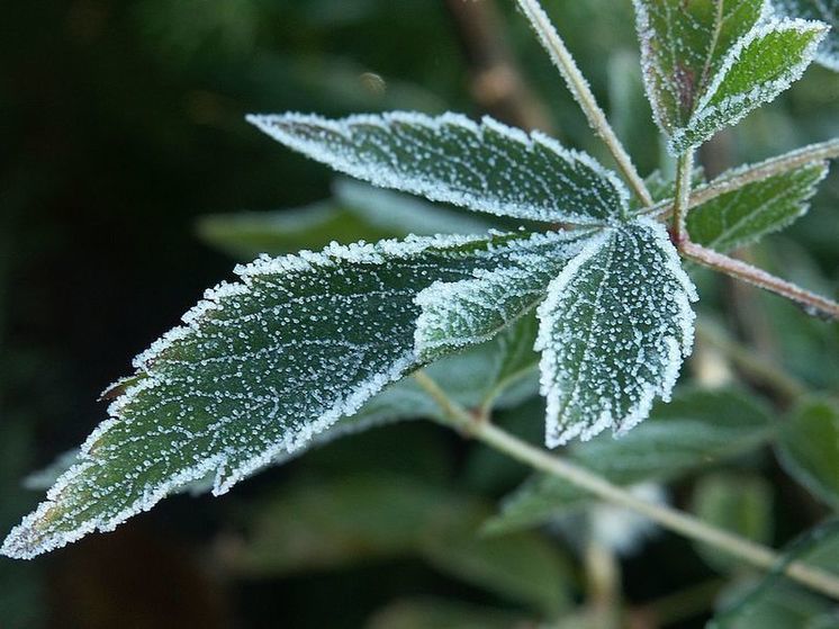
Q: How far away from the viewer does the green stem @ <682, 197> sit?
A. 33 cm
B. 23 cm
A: B. 23 cm
